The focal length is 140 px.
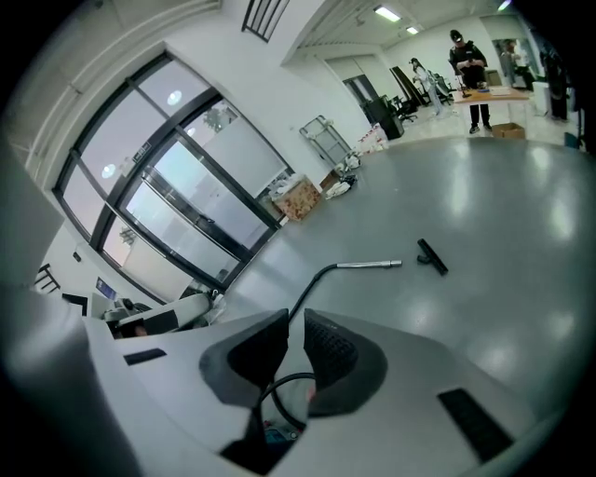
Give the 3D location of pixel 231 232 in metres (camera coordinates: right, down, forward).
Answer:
(-1.105, -0.156, 2.173)

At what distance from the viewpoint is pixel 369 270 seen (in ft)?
2.988

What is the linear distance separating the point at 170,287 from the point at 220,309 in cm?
99.6

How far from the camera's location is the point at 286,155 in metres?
2.085

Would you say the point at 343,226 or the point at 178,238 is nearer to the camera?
the point at 343,226

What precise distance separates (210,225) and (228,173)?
0.858 m

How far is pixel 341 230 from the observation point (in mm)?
1397

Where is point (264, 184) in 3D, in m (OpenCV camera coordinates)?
(-0.581, -0.976, 2.275)

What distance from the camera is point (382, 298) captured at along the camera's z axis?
731 mm

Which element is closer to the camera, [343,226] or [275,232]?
[343,226]

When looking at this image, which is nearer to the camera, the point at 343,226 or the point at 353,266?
the point at 353,266

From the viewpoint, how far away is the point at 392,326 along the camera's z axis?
1.950 feet

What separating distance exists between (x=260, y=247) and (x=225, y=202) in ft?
3.116

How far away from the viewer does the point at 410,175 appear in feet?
3.903

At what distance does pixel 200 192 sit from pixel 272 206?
1.188 meters

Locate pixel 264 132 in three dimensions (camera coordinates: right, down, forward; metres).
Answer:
(-0.558, -1.751, 1.891)

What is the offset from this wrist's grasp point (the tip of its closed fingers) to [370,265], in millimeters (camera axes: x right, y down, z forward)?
(504, 108, 809)

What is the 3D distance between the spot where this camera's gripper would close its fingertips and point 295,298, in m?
1.166

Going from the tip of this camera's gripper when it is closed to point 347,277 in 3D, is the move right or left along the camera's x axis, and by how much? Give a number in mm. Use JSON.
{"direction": "right", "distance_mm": 370}

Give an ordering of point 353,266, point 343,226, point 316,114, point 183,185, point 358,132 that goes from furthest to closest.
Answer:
point 358,132, point 316,114, point 183,185, point 343,226, point 353,266

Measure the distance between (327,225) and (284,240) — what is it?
0.734 meters

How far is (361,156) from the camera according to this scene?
242.8 centimetres

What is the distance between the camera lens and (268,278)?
167.4cm

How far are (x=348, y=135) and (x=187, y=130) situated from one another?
9.458ft

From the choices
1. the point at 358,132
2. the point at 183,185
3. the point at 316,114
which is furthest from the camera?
the point at 358,132

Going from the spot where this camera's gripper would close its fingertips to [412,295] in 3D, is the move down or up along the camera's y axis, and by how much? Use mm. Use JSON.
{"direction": "down", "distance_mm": 241}

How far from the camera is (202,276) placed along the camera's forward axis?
6.807 ft
